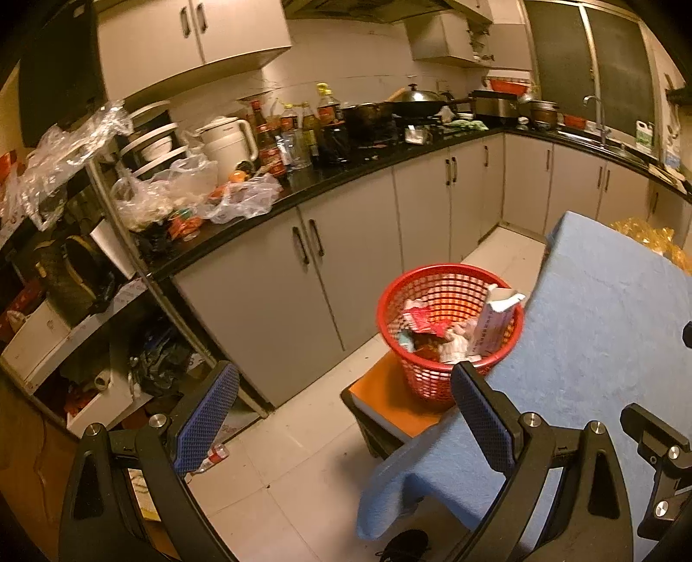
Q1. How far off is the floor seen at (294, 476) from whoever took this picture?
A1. ~30.5 inches

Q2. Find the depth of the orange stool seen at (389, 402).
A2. ~16.6 inches

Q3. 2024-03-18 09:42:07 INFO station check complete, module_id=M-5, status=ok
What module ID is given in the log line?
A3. M-5

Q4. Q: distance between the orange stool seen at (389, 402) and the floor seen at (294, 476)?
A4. ~25.8 inches

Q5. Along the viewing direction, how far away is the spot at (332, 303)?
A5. ~37.0 inches

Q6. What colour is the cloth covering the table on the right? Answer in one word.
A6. Blue

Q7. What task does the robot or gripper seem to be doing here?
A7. It seems to be handling or tidying items around a basket in a kitchen.

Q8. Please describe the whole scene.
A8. This is a cluttered kitchen with pale cabinets and a dark countertop holding bottles, plastic bags and cookware. A red plastic basket with packets and crumpled items in it sits on a stool with an orange top, beside a cloth-covered table. Dark gripper arms reach in from the bottom of the view, and crowded shelves stand on the left.

